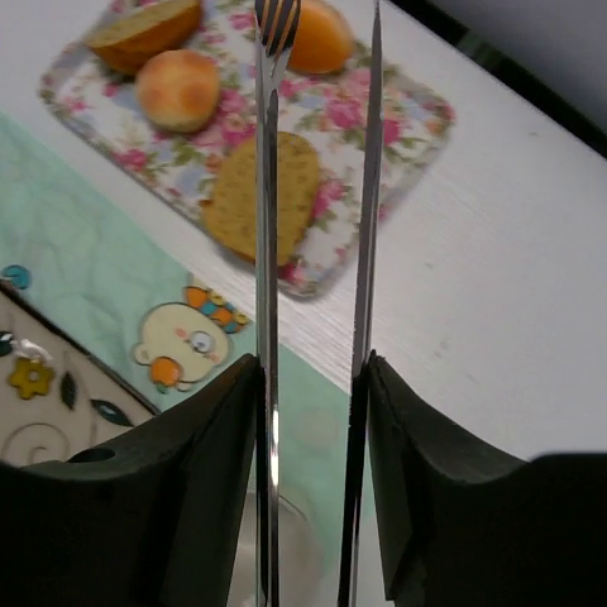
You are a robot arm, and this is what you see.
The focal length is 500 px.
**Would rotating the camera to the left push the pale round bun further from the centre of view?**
no

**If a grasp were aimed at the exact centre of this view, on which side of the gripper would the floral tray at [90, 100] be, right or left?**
left

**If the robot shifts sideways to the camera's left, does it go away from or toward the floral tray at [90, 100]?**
toward

